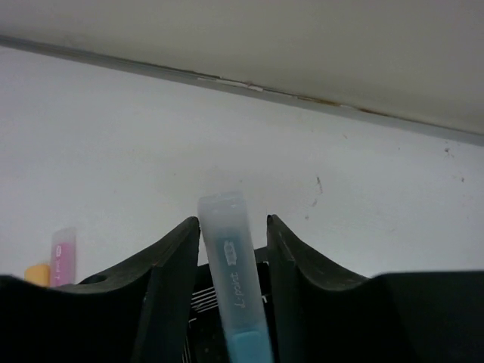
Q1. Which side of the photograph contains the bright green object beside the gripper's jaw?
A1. No bright green object is visible there; the objects at the left are pink and yellow-orange.

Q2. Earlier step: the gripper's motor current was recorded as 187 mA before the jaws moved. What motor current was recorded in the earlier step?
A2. 187 mA

Q3. side-to-side offset of the blue pen at (x=227, y=261) from fingertips
A3. left 0.003 metres

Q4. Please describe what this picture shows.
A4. A pale, marker-like object with a blue end appears between two black gripper jaws in front of a dark item on a light surface, with a pink object and a yellow-orange object partly visible at the left.

Q5. What's the range from the camera to the blue pen at (x=227, y=261)?
A5. around 0.148 metres

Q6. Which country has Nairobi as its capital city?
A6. Nairobi is the capital city of Kenya.

